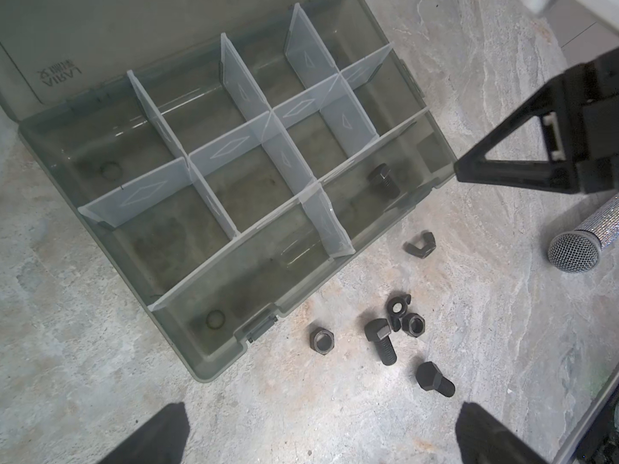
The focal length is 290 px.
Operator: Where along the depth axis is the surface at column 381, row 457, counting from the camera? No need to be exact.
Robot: 266 millimeters
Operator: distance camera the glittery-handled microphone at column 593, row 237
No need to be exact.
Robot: 343 millimeters
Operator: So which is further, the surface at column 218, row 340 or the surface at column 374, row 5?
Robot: the surface at column 374, row 5
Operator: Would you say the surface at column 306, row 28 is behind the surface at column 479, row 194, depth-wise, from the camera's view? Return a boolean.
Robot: false
